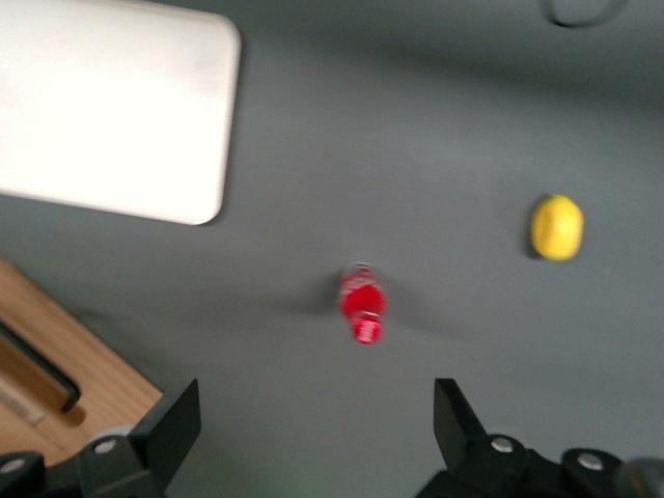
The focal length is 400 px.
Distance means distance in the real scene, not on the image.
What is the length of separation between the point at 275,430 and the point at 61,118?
0.543 meters

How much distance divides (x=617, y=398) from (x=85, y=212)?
2.739 feet

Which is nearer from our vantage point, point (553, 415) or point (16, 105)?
point (16, 105)

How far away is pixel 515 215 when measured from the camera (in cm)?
55.3

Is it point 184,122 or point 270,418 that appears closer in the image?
point 184,122

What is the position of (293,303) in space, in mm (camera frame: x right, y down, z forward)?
(-64, 79, 582)

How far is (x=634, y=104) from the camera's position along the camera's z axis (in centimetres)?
52.4

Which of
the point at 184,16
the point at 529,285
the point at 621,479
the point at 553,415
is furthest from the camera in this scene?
the point at 553,415

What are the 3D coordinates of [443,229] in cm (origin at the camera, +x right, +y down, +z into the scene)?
(14.9, -2.7, 55.8)

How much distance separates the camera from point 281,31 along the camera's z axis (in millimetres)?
510

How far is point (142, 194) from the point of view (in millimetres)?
552

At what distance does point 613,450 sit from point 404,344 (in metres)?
0.381

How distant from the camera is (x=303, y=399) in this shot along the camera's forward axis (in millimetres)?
612

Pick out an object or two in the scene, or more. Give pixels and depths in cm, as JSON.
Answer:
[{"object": "black handle", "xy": [47, 366], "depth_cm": 46.5}]

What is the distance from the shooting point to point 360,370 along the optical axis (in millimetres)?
602

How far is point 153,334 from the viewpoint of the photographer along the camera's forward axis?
0.594 meters

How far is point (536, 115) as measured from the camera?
0.527 m

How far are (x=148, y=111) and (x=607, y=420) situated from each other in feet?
2.665
